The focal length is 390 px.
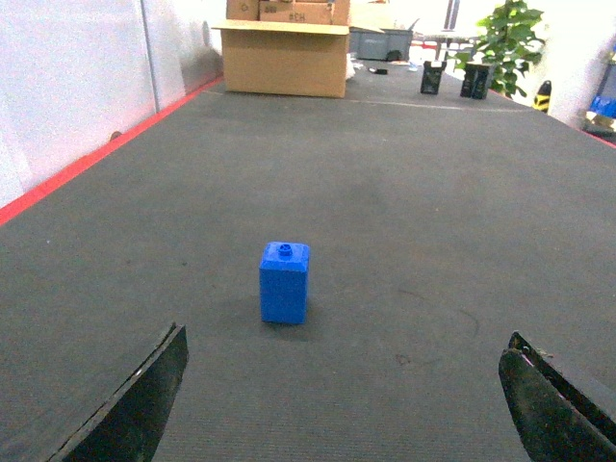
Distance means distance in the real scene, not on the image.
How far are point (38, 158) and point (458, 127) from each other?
41.47 inches

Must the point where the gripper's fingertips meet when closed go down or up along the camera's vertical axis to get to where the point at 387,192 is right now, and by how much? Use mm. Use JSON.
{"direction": "up", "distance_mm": 108}

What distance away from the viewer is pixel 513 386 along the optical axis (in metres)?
0.095

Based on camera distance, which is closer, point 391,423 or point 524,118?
point 391,423

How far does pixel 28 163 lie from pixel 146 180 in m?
0.191

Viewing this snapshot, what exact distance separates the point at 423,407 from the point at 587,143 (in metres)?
1.081

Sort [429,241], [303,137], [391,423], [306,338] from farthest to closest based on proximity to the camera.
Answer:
[303,137]
[429,241]
[306,338]
[391,423]

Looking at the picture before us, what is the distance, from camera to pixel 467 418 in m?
0.314

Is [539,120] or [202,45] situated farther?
[202,45]

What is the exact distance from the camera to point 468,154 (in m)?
0.936

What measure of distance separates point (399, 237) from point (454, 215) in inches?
5.43

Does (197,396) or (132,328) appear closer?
(197,396)

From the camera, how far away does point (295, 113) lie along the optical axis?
1215mm

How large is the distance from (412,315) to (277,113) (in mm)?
946

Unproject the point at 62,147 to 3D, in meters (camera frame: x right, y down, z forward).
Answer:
(-0.493, -0.179, 0.752)

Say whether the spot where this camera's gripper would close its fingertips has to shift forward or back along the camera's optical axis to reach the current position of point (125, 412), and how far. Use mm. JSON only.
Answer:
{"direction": "back", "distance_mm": 29}

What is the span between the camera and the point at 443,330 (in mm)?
399

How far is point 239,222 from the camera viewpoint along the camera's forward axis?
1.915ft

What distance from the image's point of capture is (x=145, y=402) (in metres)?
0.077

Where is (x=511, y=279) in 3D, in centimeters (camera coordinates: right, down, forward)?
(24.7, 5.1, 48.6)

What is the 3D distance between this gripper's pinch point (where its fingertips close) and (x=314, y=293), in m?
0.345

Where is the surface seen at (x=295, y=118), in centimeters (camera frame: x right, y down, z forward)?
(-6.1, -35.9, 115.2)

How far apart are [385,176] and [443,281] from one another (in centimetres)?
35.4

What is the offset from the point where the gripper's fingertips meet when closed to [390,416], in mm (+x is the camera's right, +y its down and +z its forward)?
(52, 122, 213)

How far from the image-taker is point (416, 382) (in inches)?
13.47

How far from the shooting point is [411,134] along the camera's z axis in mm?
1068

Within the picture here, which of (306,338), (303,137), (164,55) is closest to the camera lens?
(306,338)
